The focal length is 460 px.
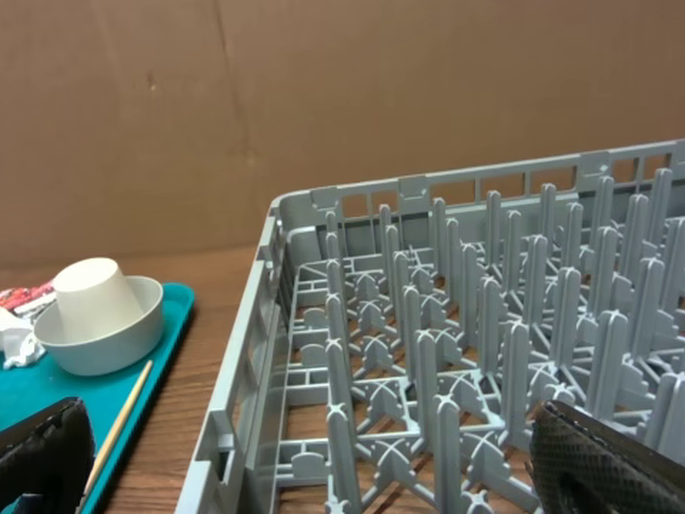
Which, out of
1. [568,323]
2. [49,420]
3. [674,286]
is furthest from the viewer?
[674,286]

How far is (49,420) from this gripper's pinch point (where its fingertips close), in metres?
0.05

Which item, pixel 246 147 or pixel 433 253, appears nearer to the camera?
pixel 433 253

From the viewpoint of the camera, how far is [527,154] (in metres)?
0.58

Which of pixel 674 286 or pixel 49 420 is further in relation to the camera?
pixel 674 286

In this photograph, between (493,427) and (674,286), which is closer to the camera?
(493,427)

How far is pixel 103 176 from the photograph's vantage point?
0.61m

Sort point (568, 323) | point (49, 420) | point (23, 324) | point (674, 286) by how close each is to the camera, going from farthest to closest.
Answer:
point (23, 324) > point (674, 286) > point (568, 323) > point (49, 420)

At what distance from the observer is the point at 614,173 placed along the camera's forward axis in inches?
20.12

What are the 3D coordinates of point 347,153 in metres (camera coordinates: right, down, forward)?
(0.005, -0.131, 0.586)

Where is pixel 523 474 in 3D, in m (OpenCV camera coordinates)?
(0.105, 0.127, 0.277)

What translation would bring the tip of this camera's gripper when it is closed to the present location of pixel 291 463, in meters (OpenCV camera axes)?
(-0.022, 0.084, 0.170)

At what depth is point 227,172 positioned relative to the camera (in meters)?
0.60

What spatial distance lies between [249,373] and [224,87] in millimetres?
414

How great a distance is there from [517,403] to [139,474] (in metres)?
0.25

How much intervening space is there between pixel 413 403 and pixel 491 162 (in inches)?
14.79

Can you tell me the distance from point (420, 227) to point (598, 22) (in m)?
0.29

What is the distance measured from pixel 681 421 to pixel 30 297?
540 mm

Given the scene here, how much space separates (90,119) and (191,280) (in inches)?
9.76

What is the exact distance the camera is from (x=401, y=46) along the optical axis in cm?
52.9

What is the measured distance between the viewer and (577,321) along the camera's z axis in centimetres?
33.7

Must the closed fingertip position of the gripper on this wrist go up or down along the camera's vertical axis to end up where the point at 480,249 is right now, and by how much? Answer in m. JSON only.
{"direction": "up", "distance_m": 0.043}

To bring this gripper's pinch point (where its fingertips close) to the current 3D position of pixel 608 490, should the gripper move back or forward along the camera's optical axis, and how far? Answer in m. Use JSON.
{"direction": "back", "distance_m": 0.020}

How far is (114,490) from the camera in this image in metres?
0.30

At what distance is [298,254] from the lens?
0.50m

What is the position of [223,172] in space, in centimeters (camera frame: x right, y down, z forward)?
(-15.7, -11.2, 59.9)

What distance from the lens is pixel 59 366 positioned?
42.7cm
